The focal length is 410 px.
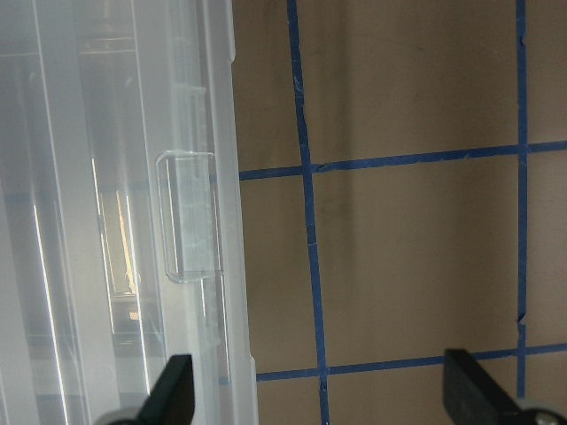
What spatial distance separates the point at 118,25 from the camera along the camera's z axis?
1.360 feet

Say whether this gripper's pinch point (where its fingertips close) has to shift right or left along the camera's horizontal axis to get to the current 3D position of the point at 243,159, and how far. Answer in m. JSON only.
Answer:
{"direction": "left", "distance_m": 0.057}

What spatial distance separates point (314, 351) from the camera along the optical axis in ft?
1.59

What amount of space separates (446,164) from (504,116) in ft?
0.26

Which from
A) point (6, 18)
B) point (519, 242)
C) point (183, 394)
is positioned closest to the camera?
point (183, 394)

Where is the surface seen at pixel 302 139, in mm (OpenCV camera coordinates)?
(18, -79, 444)

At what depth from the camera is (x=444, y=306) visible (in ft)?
1.57

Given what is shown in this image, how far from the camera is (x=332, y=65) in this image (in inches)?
17.01

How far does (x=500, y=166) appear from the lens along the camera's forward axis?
0.45 m

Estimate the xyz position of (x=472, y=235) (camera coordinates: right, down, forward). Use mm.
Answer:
(211, 25, 465)

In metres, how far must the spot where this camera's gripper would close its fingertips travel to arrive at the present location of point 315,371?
0.35

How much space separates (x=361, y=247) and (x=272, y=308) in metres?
0.12

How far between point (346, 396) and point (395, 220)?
0.723ft

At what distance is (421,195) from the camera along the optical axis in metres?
0.46

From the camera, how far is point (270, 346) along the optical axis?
481 millimetres

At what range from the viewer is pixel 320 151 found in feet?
1.47

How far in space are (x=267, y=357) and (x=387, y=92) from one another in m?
0.33

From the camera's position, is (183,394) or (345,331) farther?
(345,331)

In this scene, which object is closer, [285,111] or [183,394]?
[183,394]

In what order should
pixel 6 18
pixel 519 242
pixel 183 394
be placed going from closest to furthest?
pixel 183 394 < pixel 6 18 < pixel 519 242

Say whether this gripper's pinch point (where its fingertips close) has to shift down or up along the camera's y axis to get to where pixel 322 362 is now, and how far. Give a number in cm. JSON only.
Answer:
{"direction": "down", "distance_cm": 12.0}

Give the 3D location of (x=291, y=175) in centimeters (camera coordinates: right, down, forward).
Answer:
(0.6, -4.0, 45.0)

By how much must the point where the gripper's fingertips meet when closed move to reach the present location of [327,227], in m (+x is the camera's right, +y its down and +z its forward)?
(0.035, -0.041, 0.300)

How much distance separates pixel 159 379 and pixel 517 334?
48.5 centimetres

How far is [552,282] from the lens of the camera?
47.6 centimetres

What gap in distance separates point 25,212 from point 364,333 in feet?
1.32

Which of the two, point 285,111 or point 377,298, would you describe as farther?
point 377,298
